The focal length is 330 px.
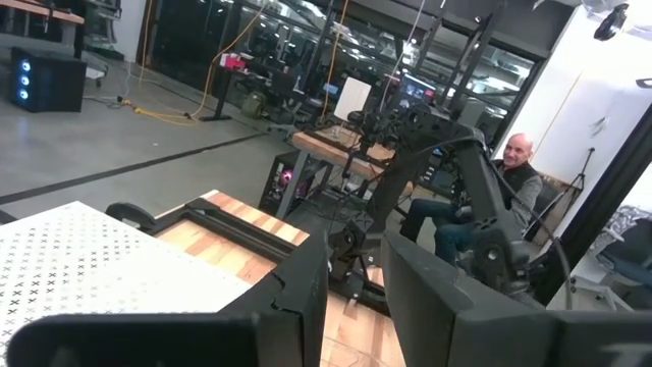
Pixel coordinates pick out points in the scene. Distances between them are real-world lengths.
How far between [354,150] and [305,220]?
0.76m

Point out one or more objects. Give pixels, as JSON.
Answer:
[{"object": "seated person", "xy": [514, 178]}]

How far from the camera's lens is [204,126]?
4.44 metres

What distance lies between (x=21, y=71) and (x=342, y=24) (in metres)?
3.35

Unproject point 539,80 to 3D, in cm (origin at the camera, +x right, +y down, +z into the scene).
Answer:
(243.9, -123.2, 377.2)

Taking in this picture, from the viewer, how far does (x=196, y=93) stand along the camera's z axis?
16.680 feet

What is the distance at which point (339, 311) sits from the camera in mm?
660

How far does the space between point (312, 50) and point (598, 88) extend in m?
3.34

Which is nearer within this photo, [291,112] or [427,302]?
[427,302]

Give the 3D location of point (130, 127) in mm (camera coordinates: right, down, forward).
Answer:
(-2098, -627, 3488)

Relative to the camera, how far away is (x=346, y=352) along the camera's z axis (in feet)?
1.86

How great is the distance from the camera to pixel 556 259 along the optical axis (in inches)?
23.16

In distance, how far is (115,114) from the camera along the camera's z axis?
3.66 meters

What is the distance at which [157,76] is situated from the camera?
516.2 centimetres

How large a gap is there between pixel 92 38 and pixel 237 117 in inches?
94.82

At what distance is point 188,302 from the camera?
1.182 ft

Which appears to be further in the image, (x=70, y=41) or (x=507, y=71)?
(x=507, y=71)

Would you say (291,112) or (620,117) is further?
(291,112)
